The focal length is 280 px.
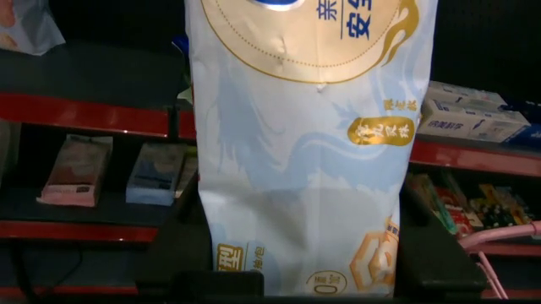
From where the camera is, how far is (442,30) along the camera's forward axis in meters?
0.654

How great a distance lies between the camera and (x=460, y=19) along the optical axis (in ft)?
2.091

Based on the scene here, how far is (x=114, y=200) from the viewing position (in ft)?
2.384

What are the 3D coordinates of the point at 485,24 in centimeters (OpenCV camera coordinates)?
(52.0, -30.9, 65.0)

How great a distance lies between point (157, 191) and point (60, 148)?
307 millimetres

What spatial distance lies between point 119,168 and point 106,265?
46.3cm

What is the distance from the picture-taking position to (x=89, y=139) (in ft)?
2.548

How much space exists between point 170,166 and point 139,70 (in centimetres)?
37.2

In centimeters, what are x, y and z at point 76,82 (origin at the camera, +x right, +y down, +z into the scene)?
(-27.7, -10.7, 41.2)

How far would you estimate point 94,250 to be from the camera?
1.027 meters

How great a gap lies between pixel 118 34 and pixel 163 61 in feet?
0.336

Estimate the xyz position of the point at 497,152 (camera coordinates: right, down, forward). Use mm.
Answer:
(431, -5, 512)

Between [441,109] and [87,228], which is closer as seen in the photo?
[441,109]

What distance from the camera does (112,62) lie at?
454 millimetres

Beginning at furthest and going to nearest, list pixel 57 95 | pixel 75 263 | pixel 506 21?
pixel 75 263, pixel 506 21, pixel 57 95

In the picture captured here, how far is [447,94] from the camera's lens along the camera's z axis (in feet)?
1.658

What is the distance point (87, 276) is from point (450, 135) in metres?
1.166

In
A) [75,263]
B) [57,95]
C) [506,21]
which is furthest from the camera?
[75,263]

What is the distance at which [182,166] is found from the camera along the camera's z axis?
31.34 inches

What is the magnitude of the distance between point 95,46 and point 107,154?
1.236 ft

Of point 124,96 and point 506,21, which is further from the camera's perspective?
point 506,21

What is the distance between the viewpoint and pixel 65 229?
0.688m

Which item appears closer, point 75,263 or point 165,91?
point 165,91
